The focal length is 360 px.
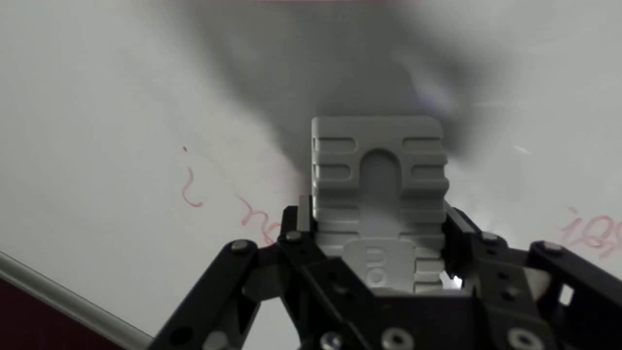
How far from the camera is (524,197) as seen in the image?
0.593 ft

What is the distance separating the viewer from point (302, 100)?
0.612 ft

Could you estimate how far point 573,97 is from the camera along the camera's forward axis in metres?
0.161

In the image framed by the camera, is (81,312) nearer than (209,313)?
No

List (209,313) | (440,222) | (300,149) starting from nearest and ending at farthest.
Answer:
1. (209,313)
2. (440,222)
3. (300,149)

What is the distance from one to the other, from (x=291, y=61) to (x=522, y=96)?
0.111 m

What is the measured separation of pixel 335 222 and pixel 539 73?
114mm

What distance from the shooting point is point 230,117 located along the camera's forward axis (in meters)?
0.199

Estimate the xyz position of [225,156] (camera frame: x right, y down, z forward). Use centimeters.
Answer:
(-5.0, -1.1, 20.9)

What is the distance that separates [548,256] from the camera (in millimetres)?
114

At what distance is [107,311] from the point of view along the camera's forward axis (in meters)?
0.287

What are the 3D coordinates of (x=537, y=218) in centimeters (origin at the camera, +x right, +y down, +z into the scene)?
(11.7, 2.2, 18.3)

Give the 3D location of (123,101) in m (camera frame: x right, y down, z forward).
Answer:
(-0.111, -0.044, 0.210)

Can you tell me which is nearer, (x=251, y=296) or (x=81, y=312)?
(x=251, y=296)

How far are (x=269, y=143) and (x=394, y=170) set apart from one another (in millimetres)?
79

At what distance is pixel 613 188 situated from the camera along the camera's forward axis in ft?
0.561

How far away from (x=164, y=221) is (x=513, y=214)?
0.211 metres

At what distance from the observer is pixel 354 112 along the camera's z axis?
0.601ft

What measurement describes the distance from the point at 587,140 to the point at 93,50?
262mm

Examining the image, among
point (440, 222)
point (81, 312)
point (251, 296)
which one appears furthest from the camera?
point (81, 312)

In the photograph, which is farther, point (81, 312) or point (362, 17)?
point (81, 312)

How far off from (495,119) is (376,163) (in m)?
0.069

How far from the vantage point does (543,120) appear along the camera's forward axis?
166 mm
